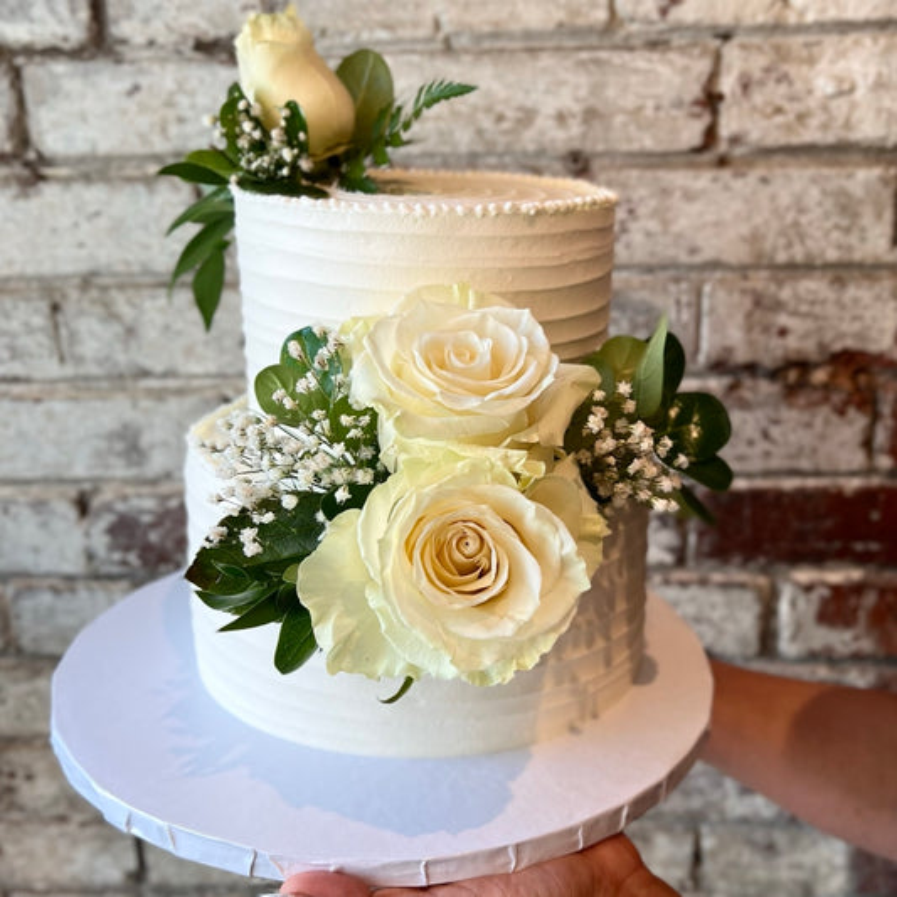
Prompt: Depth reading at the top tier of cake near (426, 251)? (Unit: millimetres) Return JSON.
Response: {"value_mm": 671}

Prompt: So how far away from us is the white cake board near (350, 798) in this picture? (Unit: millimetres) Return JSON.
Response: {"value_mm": 677}

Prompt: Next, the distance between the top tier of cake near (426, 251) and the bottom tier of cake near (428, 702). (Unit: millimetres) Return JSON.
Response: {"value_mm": 201}

